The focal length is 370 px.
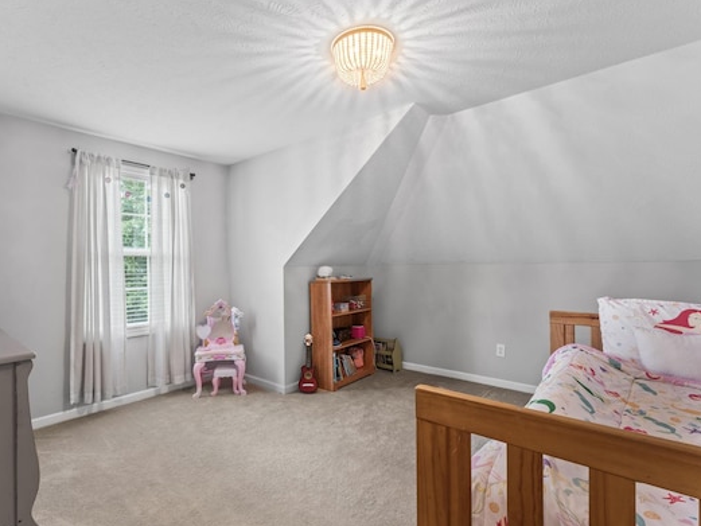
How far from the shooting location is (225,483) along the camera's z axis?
2004 mm

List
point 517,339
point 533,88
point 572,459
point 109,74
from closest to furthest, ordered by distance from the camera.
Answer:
point 572,459, point 109,74, point 533,88, point 517,339

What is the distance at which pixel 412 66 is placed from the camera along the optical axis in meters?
2.03

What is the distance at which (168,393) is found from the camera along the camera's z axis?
3285mm

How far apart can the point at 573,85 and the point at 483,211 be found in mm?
1200

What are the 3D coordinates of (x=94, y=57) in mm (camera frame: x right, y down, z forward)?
(-1277, -1027, 1753)

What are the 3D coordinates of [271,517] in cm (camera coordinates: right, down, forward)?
(-38, 120, 176)

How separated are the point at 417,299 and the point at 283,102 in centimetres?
260

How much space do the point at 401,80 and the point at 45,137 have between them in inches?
102

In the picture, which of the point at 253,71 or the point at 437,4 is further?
the point at 253,71

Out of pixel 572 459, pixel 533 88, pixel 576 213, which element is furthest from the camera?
pixel 576 213

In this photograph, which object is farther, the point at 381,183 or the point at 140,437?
the point at 381,183

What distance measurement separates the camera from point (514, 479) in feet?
3.16

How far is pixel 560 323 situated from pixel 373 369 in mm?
1848

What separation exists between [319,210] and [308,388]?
1.60 metres

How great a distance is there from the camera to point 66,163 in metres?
2.69

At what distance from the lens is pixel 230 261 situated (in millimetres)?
3855

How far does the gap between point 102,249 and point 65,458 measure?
4.86ft

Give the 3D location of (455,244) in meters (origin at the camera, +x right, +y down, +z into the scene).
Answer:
(1.00, -0.19, 3.75)

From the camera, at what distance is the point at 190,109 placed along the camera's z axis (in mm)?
2411

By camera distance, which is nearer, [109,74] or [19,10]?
[19,10]

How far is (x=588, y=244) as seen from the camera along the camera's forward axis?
318 cm

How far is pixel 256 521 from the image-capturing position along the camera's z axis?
68.0 inches
